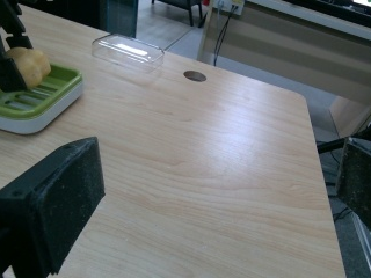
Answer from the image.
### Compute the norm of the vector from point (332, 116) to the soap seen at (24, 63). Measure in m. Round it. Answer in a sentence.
I'd say 2.05 m.

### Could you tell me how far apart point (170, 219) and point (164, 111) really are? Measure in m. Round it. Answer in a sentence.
I get 0.20 m.

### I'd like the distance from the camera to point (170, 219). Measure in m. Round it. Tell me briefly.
0.26 m, roughly.

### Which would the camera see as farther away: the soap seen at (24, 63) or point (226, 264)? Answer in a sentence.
The soap seen at (24, 63) is deeper.

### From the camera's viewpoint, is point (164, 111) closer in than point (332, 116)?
yes

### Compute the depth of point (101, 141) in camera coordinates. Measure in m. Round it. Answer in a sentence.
Point (101, 141) sits about 0.33 m away.

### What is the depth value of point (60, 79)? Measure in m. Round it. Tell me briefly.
Maybe 0.38 m.

